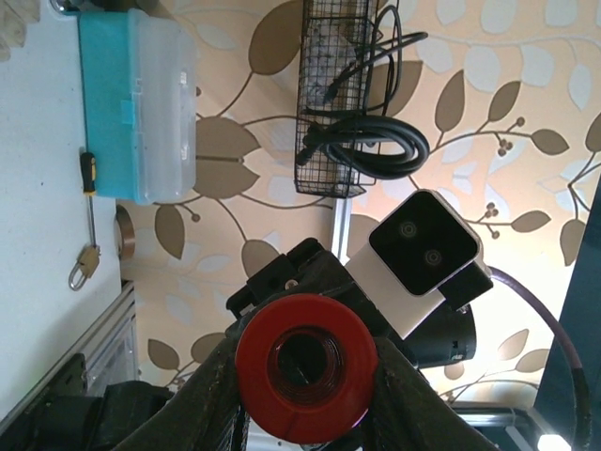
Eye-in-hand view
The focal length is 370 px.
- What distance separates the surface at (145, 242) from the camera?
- It's roughly 73.5cm from the lens.
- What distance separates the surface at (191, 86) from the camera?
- It's roughly 61.7cm from the lens.
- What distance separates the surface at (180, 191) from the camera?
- It's roughly 58.2cm from the lens.
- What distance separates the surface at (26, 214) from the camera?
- It's roughly 40.9cm from the lens.
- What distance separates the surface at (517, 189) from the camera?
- It's roughly 73.5cm from the lens.
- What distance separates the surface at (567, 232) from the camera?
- It's roughly 76.7cm from the lens.
